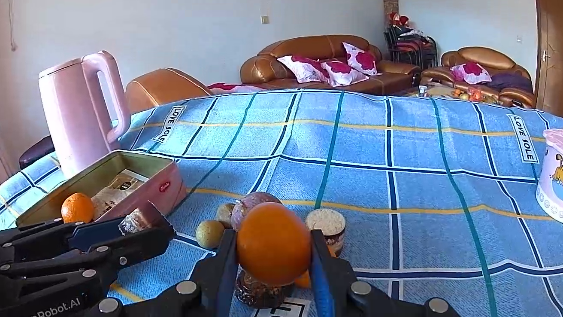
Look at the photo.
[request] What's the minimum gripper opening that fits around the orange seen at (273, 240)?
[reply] I'd put it at 3.5 cm.
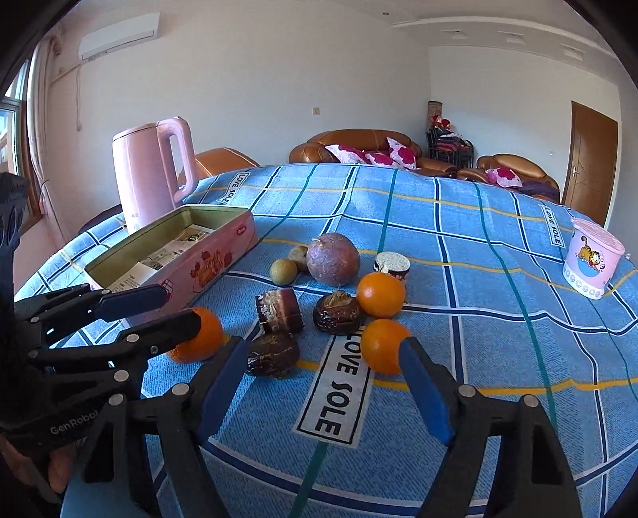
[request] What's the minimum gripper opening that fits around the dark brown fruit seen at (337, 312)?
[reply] I'd put it at 3.5 cm.
